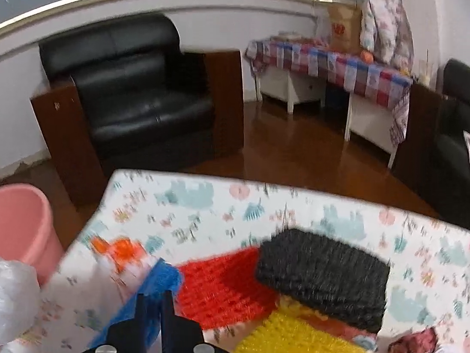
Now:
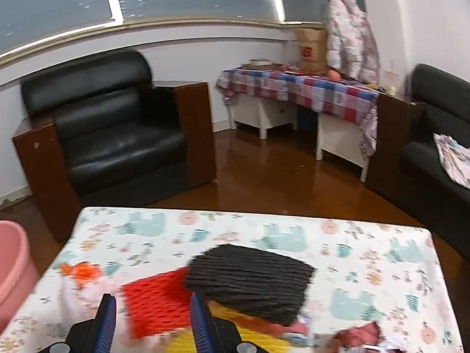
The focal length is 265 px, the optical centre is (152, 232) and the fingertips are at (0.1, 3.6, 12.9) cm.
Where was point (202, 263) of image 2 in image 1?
[273, 251]
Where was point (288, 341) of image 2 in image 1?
[359, 346]
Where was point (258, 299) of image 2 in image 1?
[337, 297]
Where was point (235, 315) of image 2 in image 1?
[308, 314]
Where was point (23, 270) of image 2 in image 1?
[47, 240]
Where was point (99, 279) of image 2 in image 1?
[141, 259]
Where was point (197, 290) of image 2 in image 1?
[270, 282]
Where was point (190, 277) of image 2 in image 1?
[262, 266]
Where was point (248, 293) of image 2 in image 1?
[326, 290]
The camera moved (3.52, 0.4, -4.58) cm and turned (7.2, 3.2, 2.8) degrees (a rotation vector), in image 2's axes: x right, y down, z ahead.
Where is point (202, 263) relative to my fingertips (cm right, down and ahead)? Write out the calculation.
Same point in image 1: (273, 251)
Lens distortion: too large to triangulate
Depth ≈ 21.5 cm
Right of the camera ≈ 4.2 cm
Down from the camera ≈ 2.6 cm
From the fingertips = (right, down, depth) - fingertips = (4.2, 2.6, 21.5) - (0.1, 3.6, 12.9) = (4.1, -1.0, 8.6) cm
Is that point where the fingertips would close? no
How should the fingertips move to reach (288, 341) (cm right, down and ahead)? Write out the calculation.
Same point in image 1: (359, 346)
Lens distortion: too large to triangulate
Depth ≈ 17.6 cm
Right of the camera ≈ 10.8 cm
Down from the camera ≈ 8.6 cm
From the fingertips = (right, down, depth) - fingertips = (10.8, 8.6, 17.6) - (0.1, 3.6, 12.9) = (10.7, 5.0, 4.7) cm
Is that point where the fingertips would close? no
